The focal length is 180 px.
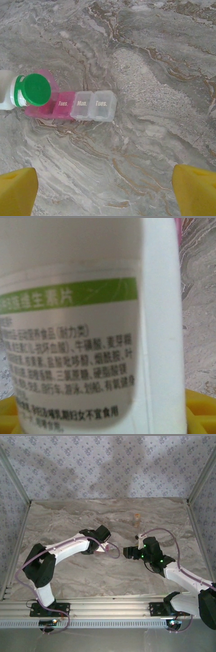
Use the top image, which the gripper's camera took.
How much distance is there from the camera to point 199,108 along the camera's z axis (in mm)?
206

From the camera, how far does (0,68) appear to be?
38.8cm

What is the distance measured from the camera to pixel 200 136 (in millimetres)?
193

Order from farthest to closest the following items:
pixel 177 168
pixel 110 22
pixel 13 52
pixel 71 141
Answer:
pixel 13 52 → pixel 110 22 → pixel 71 141 → pixel 177 168

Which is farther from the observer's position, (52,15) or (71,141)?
(52,15)

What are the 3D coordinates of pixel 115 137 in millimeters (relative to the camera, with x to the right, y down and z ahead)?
(10, 38, 226)

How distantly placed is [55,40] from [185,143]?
1.016 ft

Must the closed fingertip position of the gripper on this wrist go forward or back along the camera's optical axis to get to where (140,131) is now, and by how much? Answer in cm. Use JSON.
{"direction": "forward", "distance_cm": 12.5}

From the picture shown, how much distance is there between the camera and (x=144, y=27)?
0.954ft

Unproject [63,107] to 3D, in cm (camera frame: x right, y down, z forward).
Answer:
(-6.3, 0.0, 24.5)

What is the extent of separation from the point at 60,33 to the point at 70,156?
0.855 ft

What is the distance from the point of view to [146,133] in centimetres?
21.5

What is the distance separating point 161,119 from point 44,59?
25.5cm

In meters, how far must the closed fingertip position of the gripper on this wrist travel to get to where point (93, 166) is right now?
0.133

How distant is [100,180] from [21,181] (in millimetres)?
146

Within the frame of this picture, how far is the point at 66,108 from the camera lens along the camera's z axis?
0.243 m

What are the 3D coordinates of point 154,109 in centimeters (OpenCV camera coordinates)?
(5.8, 0.2, 22.5)

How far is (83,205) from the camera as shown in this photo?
0.667 ft

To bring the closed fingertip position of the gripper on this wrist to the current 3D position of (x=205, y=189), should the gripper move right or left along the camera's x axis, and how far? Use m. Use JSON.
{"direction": "right", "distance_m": 0.039}

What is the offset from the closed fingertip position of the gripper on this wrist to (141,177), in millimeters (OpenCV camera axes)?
(39, 42, 102)

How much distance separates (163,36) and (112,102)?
0.442 ft

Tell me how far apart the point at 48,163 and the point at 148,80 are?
0.181 m

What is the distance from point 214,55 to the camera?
0.228 meters

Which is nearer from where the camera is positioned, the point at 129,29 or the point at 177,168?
the point at 177,168

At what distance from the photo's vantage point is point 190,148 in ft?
0.628

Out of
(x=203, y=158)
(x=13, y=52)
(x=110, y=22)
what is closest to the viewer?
(x=203, y=158)

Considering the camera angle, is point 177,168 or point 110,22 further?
point 110,22
